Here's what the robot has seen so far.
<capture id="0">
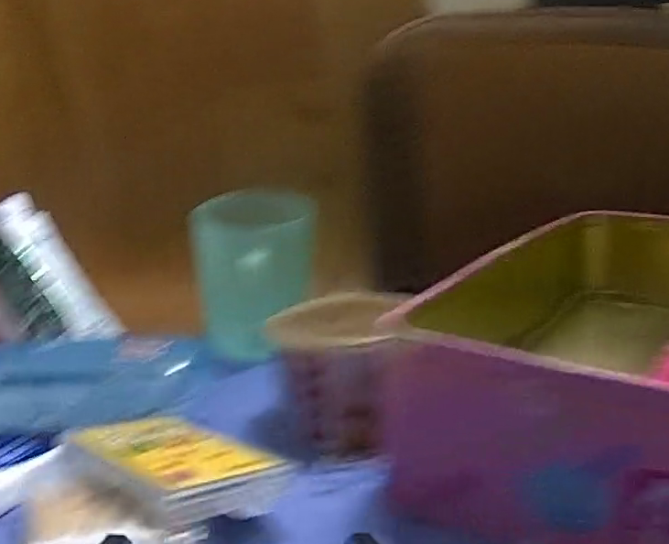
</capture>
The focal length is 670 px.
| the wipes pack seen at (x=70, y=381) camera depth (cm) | 30 |
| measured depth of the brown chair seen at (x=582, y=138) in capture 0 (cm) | 47 |
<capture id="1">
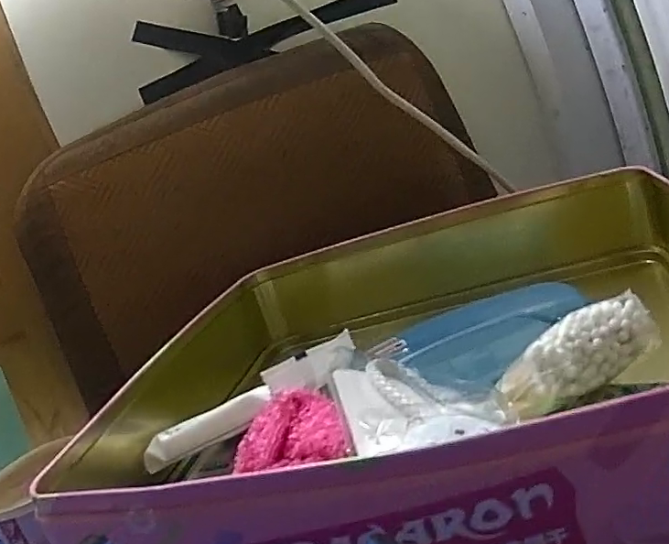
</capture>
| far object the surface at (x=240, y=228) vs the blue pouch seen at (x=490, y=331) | surface at (x=240, y=228) |
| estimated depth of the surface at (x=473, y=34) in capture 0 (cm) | 48 |
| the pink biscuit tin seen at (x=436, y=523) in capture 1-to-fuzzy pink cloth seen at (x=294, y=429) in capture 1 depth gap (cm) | 8 |
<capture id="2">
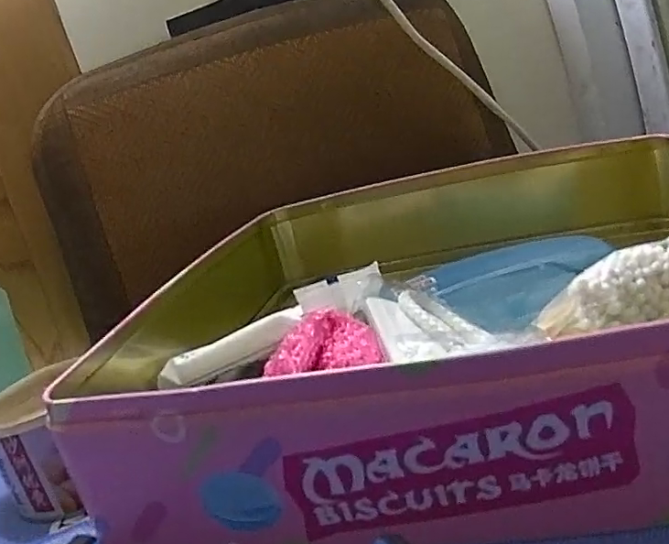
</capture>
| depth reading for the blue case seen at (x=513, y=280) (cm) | 34 |
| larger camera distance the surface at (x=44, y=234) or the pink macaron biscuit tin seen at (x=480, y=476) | surface at (x=44, y=234) |
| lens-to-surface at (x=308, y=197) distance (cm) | 53 |
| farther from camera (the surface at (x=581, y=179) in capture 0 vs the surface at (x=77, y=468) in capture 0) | surface at (x=581, y=179) in capture 0 |
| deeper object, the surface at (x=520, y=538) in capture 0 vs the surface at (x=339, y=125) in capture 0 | surface at (x=339, y=125) in capture 0 |
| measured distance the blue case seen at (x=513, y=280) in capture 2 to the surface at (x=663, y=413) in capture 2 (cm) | 17 |
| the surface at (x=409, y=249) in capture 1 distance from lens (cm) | 49 |
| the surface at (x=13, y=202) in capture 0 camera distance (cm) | 46 |
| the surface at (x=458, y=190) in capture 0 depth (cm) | 49 |
